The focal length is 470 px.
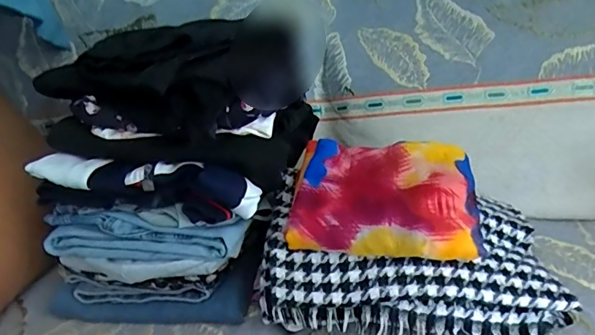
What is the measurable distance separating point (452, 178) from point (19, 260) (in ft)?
2.250

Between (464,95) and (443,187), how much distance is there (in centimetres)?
25.0

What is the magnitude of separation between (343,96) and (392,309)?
0.404m

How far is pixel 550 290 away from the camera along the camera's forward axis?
0.534 m

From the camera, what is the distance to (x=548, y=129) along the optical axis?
72.3 cm

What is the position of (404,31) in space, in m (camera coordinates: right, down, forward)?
(0.187, -0.237, 0.816)

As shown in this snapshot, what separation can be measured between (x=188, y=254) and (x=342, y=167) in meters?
0.223

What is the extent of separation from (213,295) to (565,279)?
0.454m

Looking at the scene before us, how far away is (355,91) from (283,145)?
25.0 cm

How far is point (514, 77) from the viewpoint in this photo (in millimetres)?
731

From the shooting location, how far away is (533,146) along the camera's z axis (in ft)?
2.400

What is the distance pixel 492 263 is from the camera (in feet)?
1.802

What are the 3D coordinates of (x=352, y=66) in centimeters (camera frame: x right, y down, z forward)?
(9.6, -17.6, 81.1)

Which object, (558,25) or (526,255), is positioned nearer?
(526,255)

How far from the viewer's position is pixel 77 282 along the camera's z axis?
0.648m

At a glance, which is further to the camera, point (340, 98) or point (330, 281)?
point (340, 98)

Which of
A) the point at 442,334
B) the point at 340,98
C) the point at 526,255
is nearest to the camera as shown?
the point at 442,334

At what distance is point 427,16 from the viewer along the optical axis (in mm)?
819

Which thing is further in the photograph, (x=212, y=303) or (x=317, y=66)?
(x=317, y=66)

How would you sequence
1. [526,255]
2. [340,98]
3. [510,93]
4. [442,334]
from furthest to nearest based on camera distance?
[340,98]
[510,93]
[526,255]
[442,334]

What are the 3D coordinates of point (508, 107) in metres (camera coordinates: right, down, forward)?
(0.327, -0.093, 0.726)

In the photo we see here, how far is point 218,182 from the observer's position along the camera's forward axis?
57.5 centimetres

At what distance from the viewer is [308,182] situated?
588mm
